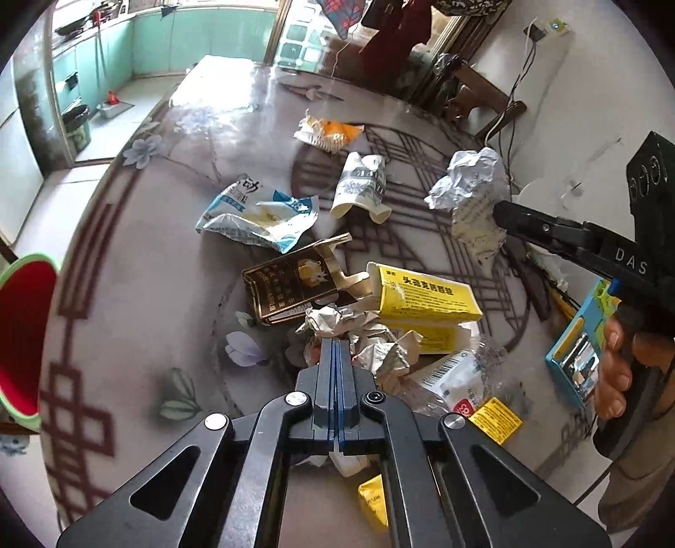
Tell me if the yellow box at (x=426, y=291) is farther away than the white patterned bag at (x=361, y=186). Nope.
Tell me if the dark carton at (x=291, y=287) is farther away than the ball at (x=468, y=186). Yep.
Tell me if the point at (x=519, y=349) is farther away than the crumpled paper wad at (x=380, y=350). Yep.
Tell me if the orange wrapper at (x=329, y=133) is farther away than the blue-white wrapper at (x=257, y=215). Yep.
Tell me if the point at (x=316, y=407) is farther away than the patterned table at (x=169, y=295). Nope.
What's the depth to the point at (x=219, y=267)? ~8.0 in.
